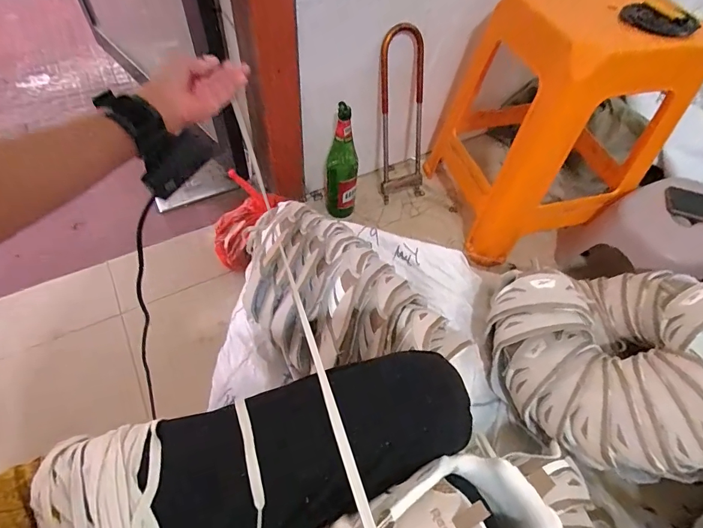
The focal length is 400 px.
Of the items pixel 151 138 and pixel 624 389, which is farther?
pixel 624 389

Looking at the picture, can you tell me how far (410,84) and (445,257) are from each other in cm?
44.8

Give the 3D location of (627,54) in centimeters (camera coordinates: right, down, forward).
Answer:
(43.9, -33.3, 63.9)

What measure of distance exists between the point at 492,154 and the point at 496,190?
48.5 centimetres

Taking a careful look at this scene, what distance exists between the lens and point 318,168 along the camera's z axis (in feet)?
3.641

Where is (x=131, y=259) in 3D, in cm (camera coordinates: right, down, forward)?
(-44.0, -0.9, 80.5)

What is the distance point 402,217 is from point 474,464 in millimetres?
729

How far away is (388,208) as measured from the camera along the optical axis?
102.6 cm

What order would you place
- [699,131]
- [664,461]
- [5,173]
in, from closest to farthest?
[5,173] < [664,461] < [699,131]

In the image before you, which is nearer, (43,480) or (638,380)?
(43,480)

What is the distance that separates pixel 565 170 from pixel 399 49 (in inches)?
22.52

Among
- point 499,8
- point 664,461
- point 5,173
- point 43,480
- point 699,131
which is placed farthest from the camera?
point 699,131

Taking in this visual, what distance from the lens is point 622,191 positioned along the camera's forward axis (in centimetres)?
86.0

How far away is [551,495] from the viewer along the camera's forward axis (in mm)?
531

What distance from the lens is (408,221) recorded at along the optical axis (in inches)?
39.64

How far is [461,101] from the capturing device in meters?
0.921

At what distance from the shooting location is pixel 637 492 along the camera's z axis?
67.0cm

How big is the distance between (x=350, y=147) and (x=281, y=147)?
0.262 meters

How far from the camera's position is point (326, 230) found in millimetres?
666

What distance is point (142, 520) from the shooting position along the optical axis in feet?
0.988

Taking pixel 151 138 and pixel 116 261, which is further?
pixel 116 261

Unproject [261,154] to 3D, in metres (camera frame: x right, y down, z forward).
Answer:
(-0.234, -0.283, 1.042)

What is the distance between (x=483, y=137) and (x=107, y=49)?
43.68 inches
